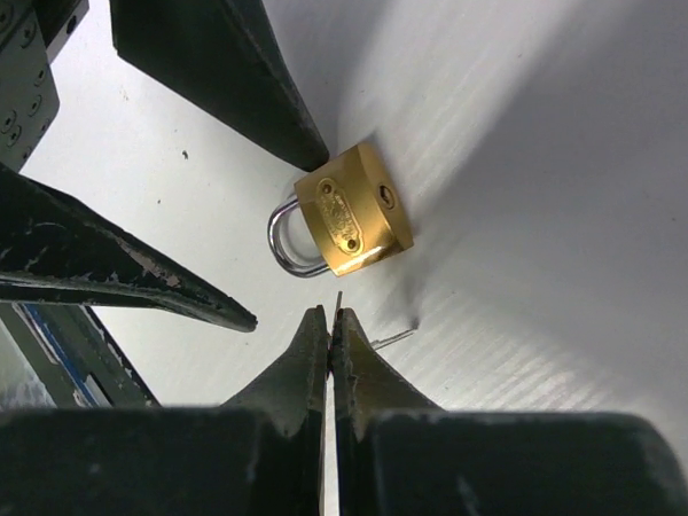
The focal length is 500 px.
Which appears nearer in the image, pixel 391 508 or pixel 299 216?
pixel 391 508

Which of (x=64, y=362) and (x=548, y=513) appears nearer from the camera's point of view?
(x=548, y=513)

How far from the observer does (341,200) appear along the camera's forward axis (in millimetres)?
162

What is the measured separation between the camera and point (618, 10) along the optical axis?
4.61 inches

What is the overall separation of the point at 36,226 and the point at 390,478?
0.082 m

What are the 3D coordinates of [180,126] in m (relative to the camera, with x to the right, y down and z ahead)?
(-0.073, -0.058, 0.219)

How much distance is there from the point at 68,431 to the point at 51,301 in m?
0.126

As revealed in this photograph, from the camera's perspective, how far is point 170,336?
265 millimetres

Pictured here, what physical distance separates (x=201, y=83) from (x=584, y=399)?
0.148 m

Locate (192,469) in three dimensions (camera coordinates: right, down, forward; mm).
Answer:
(-10, 14, 32)

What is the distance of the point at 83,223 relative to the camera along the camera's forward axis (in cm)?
9.6

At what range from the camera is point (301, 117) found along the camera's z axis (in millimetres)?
151

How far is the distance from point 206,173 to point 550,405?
16.2 cm

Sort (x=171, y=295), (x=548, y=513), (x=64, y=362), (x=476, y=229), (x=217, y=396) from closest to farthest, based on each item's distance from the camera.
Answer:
(x=548, y=513) < (x=171, y=295) < (x=476, y=229) < (x=217, y=396) < (x=64, y=362)

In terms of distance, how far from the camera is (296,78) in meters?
0.176

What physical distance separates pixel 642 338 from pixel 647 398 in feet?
0.056

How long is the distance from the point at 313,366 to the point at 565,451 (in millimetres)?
67

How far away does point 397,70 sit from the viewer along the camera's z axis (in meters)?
0.153

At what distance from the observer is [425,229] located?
6.31 inches

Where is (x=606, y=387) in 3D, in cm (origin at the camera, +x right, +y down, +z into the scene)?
(7.4, 3.6, 13.9)

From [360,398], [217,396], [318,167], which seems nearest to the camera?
[360,398]

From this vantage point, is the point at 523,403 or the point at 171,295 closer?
the point at 171,295

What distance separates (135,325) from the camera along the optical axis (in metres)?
0.283
